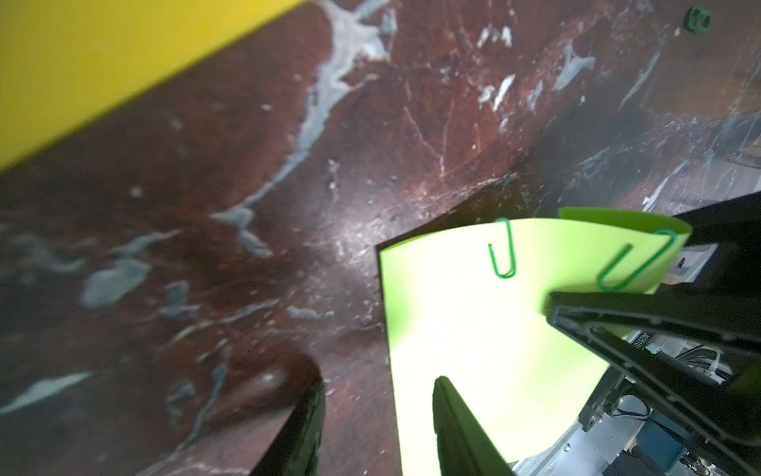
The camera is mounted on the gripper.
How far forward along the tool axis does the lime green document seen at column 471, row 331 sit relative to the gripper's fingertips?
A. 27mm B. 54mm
A
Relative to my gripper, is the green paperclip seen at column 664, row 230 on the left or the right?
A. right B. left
A
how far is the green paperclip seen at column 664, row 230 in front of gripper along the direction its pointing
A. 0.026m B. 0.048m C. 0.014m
A
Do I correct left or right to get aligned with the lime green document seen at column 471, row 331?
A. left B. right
B
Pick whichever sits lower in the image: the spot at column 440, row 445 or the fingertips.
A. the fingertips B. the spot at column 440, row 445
B
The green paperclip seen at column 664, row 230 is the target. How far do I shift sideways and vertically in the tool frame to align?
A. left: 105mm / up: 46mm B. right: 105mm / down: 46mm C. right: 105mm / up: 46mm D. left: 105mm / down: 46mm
C
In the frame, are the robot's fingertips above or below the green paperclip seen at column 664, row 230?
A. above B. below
B
